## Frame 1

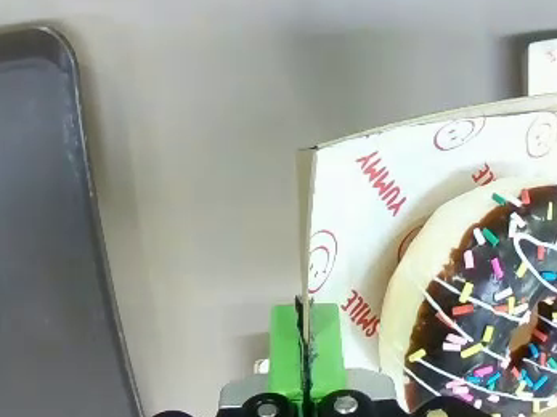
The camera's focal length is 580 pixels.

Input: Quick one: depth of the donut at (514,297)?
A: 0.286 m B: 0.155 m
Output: B: 0.155 m
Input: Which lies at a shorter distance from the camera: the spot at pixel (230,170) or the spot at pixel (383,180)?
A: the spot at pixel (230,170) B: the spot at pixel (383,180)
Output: B: the spot at pixel (383,180)
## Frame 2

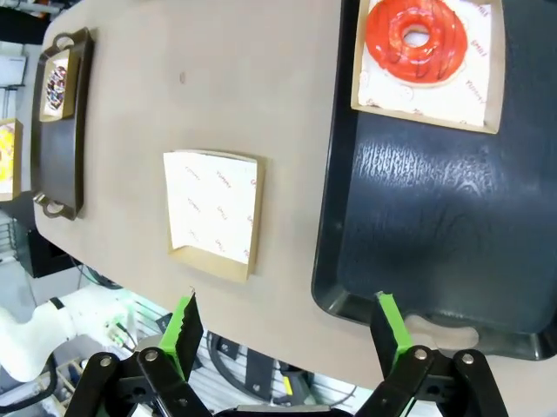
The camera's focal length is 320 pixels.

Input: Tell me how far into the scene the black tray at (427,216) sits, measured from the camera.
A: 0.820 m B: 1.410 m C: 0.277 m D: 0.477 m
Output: C: 0.277 m
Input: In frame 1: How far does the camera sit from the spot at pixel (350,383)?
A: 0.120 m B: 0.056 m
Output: A: 0.120 m
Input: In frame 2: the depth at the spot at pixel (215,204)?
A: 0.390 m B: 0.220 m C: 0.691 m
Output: A: 0.390 m
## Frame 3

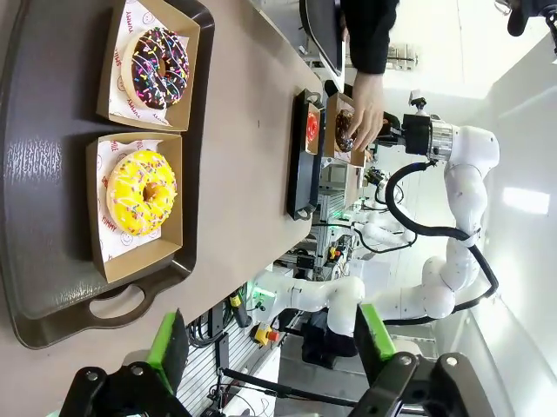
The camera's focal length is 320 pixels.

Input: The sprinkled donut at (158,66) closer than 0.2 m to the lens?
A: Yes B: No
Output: B: No
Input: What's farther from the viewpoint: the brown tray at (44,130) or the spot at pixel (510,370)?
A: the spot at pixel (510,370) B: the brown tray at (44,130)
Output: A: the spot at pixel (510,370)
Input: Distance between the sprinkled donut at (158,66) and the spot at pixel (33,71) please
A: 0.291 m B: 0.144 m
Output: B: 0.144 m
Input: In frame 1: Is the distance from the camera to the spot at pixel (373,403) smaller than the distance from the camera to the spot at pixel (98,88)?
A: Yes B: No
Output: A: Yes
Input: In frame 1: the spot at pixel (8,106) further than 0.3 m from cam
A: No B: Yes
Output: B: Yes
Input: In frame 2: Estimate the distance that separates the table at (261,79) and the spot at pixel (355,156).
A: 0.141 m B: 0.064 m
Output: A: 0.141 m
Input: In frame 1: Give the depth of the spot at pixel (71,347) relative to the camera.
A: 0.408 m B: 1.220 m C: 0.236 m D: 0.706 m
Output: A: 0.408 m
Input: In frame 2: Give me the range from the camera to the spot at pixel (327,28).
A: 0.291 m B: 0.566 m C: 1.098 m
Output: A: 0.291 m
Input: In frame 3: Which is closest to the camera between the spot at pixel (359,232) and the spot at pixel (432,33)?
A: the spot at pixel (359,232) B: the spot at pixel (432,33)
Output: A: the spot at pixel (359,232)
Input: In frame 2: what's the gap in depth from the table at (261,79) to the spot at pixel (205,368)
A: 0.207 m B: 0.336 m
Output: B: 0.336 m
